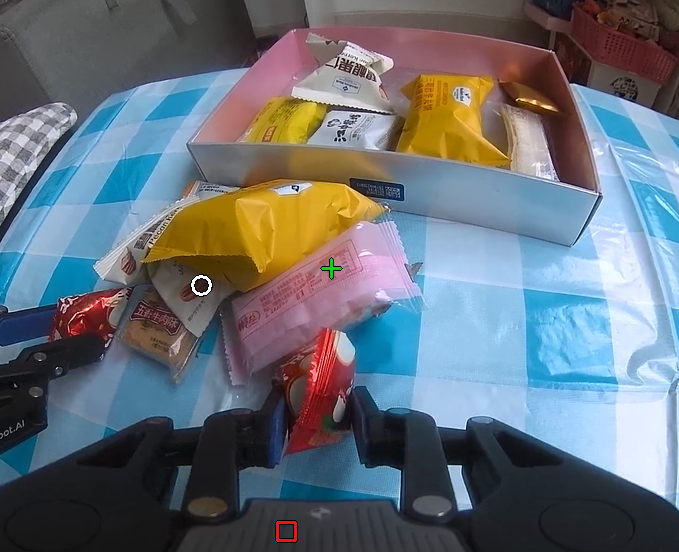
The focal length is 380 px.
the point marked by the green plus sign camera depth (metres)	0.162
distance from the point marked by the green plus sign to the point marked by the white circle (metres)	0.073
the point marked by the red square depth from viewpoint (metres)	0.048
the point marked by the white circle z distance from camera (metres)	0.188
